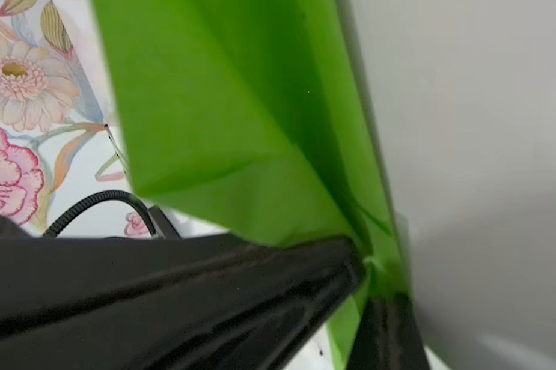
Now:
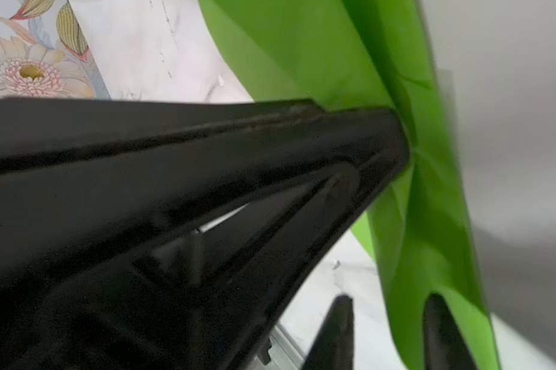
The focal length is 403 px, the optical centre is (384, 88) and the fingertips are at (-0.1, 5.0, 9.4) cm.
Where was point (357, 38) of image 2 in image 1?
[316, 182]
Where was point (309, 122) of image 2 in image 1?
[264, 263]
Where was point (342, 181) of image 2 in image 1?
[298, 308]
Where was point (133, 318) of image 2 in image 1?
out of view
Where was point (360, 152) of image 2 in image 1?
[315, 281]
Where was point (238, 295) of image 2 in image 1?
out of view
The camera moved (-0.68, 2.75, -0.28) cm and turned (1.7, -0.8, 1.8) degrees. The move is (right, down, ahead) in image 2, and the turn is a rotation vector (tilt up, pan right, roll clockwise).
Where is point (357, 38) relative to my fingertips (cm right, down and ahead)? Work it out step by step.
Match in image 1: (316, 182)
Lens distortion: small
Corrected for the turn = (316, 182) rotated by (-1.7, 0.8, -1.8) degrees = (324, 196)
Shift in y = 196 − 38 = 158 px
Pixels from centre = 196 − 88 = 108 px
Depth = (focal length × move down − pixels from centre × move ahead) ÷ shift = (403 × 2.75 − 108 × (-0.28)) ÷ 158 = (1108.25 − (-30.24)) ÷ 158 = 1138.49 ÷ 158 = 7.2 cm
Right of the camera = (x − centre x) × depth ÷ focal length = (357 − 384) × 7.2 ÷ 403 = -0.5 cm
Down from the camera = (y − centre y) × depth ÷ focal length = (38 − 88) × 7.2 ÷ 403 = -0.9 cm
Offset = (right, down, depth) − fingertips = (-0.5, -0.9, 7.2) − (-0.1, 5.0, 9.4) = (-0.4, -5.9, -2.2) cm
Between the fingers? no
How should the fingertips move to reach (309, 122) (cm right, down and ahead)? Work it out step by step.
Match in image 1: (264, 263)
Lens distortion: small
Corrected for the turn = (264, 263) rotated by (-1.7, 0.8, -1.8) degrees = (274, 280)
Shift in y = 280 − 122 = 158 px
Pixels from centre = 280 − 88 = 192 px
Depth = (focal length × move down − pixels from centre × move ahead) ÷ shift = (403 × 2.75 − 192 × (-0.28)) ÷ 158 = (1108.25 − (-53.76)) ÷ 158 = 1162.01 ÷ 158 = 7.4 cm
Right of the camera = (x − centre x) × depth ÷ focal length = (309 − 384) × 7.4 ÷ 403 = -1.4 cm
Down from the camera = (y − centre y) × depth ÷ focal length = (122 − 88) × 7.4 ÷ 403 = 0.6 cm
Offset = (right, down, depth) − fingertips = (-1.4, 0.6, 7.4) − (-0.1, 5.0, 9.4) = (-1.3, -4.4, -2.0) cm
Between the fingers? no
